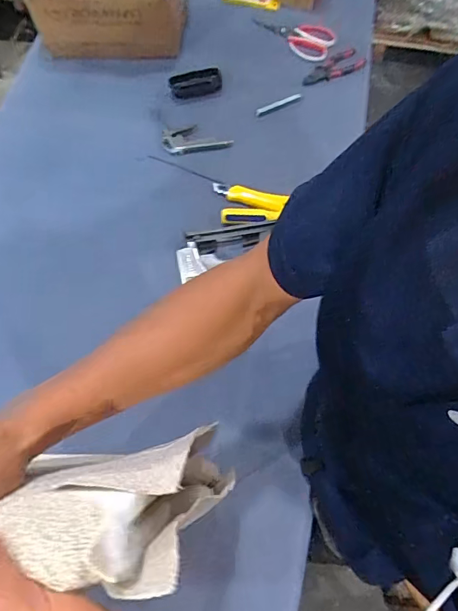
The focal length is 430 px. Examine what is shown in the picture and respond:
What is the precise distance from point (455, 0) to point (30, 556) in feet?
6.685

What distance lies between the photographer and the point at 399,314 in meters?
0.371

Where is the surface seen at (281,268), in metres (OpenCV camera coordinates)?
(0.044, -0.031, 0.361)

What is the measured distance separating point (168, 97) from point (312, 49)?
1.088ft

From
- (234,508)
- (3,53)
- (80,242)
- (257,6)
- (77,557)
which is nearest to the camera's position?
(77,557)

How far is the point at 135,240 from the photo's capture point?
30.96 inches

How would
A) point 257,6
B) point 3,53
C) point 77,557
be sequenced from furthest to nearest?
point 3,53 → point 257,6 → point 77,557

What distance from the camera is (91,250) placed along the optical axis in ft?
2.529

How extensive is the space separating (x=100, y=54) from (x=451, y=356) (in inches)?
37.41

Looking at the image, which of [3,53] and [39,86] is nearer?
[39,86]

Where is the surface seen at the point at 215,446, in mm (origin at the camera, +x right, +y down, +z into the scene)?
(-20, 214, 655)

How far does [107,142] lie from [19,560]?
788 mm

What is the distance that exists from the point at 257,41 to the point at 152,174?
0.392m

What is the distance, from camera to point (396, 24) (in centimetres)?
164.2

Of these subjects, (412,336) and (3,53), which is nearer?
(412,336)

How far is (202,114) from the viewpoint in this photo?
2.956 feet

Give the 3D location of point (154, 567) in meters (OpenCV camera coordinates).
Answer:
(-0.044, 0.155, 0.254)

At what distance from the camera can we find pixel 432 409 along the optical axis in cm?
37.5

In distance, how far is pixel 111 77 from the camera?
88.5 cm

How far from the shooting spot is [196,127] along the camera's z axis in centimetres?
88.0

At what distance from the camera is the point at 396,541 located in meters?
0.373

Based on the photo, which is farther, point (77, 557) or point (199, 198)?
point (199, 198)

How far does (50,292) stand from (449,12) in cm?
176.7
